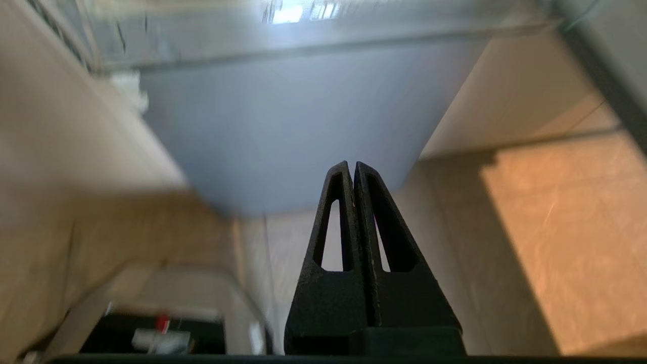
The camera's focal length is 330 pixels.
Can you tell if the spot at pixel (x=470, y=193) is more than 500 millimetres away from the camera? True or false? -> true
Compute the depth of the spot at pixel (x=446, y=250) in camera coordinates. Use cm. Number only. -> 107.3
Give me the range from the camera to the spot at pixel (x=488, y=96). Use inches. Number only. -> 33.8
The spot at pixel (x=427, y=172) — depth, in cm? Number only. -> 118.6
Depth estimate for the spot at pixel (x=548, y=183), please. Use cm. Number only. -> 116.9
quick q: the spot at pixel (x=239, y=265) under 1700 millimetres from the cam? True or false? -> true
